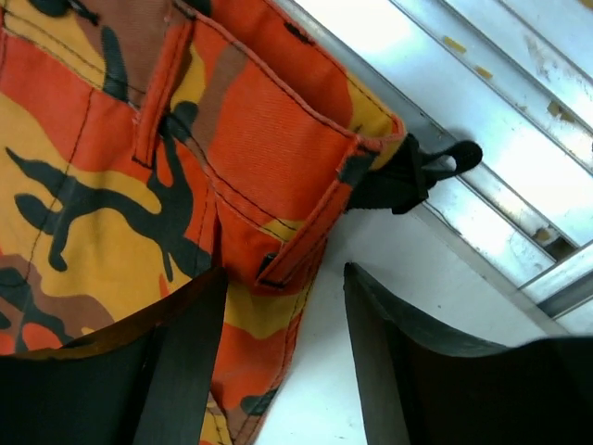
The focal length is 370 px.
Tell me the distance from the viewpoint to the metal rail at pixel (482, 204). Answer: About 137 mm
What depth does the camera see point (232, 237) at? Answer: About 131 mm
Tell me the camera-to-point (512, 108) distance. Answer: About 124 mm
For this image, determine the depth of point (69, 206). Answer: About 168 mm
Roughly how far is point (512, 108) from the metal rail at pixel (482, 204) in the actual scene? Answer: About 35 mm
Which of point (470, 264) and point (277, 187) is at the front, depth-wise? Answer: Point (277, 187)
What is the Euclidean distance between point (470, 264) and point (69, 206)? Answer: About 176 mm
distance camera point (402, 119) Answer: About 134 mm
